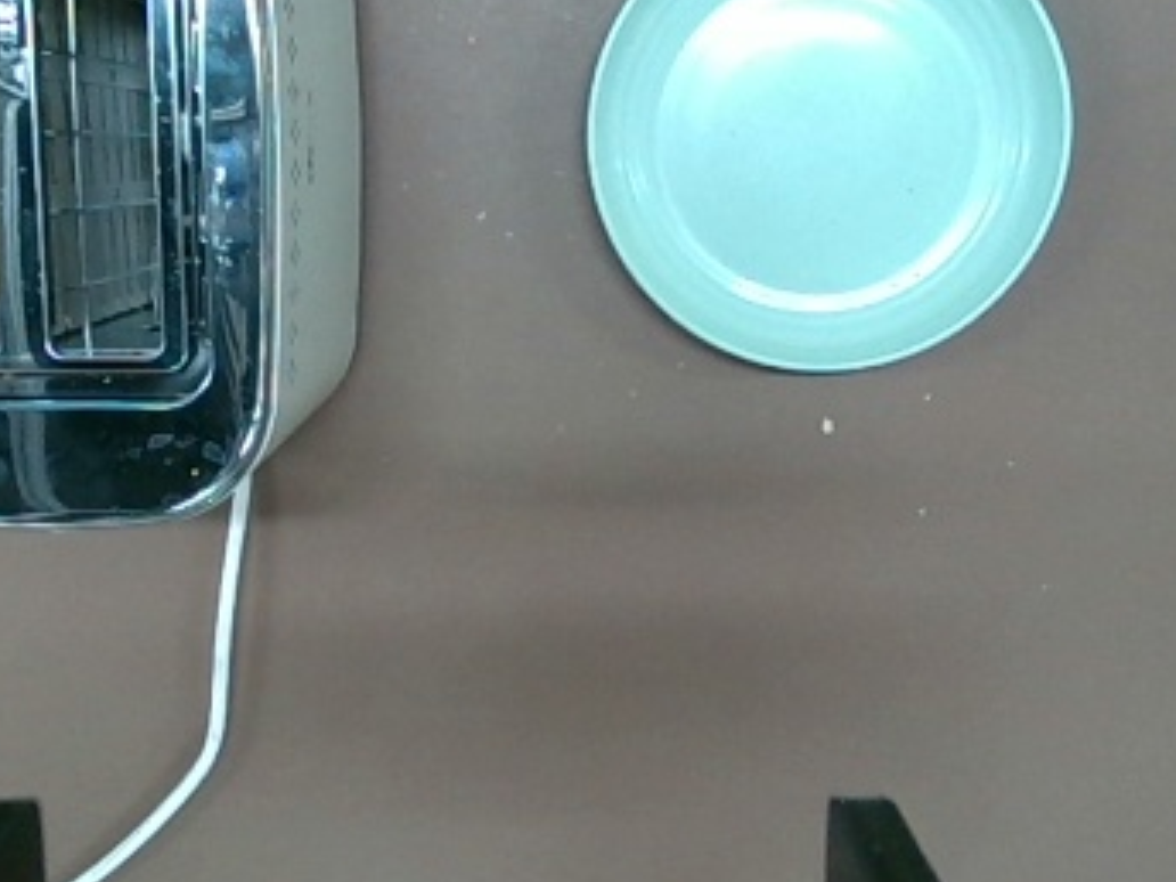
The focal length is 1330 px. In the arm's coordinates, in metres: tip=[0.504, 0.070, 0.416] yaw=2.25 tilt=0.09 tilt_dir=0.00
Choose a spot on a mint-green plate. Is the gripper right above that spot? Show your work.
Mint-green plate: at (829, 104)
Spot straight below the gripper: (555, 315)
Gap right in the picture ≈ 0.117 m
Gap up in the picture ≈ 0.089 m
Picture right, in the arm's axes = (cos(yaw), sin(yaw)) = (cos(2.25), sin(2.25)) = (-0.628, 0.778)
Picture up, in the arm's axes = (-sin(yaw), cos(yaw)) = (-0.778, -0.628)
Move = gap right · picture right + gap up · picture up = 0.117 · (-0.628, 0.778) + 0.089 · (-0.778, -0.628) = (-0.143, 0.035) m
Target = tip + move = (0.504, 0.070) + (-0.143, 0.035) = (0.361, 0.105) m
Distance to move = √((-0.143)² + 0.035²) = 0.147 m
Lined up (within 0.02 m)? 0.147 ≥ 0.02, so no
